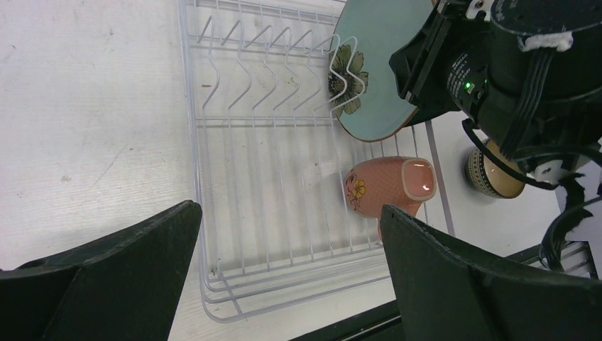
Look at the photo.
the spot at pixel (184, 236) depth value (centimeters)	13.0
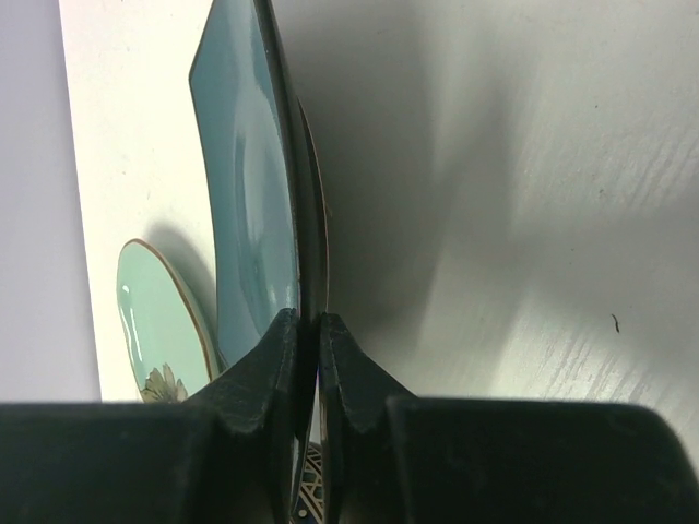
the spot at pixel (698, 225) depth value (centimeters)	11.7
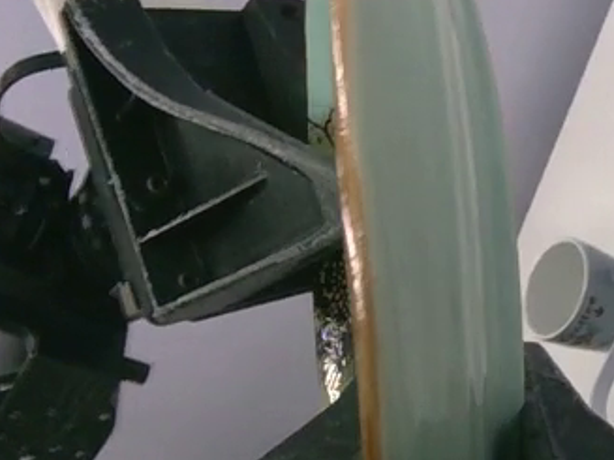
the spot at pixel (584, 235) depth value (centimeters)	64.7
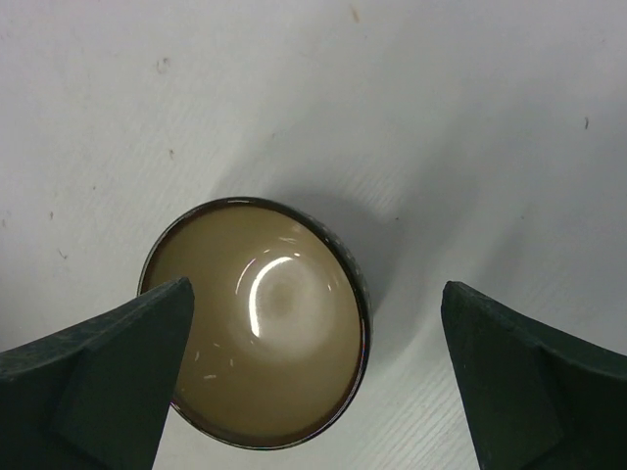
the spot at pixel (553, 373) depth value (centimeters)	7.6
